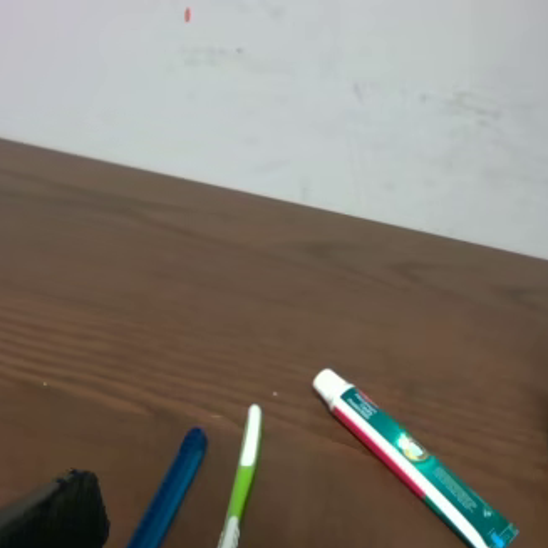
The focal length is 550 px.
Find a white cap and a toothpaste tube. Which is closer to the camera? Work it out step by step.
White cap: pixel (329, 384), depth ≈ 34.2 cm
Toothpaste tube: pixel (476, 522), depth ≈ 28.6 cm
Compare the depths: 28.6 < 34.2
Closer to the camera: toothpaste tube
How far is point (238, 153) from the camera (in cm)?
58.7
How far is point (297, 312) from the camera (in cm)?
43.5
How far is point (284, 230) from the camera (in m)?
0.55
